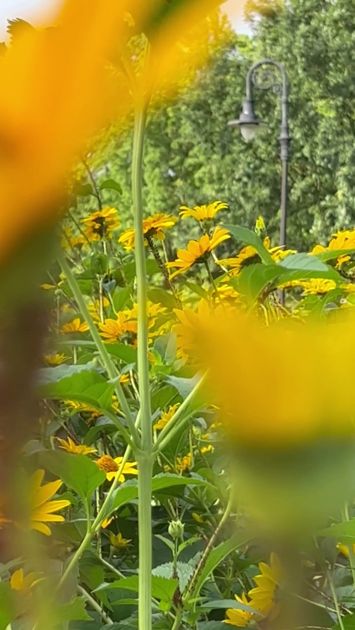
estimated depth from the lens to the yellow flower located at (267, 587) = 103.9 cm.
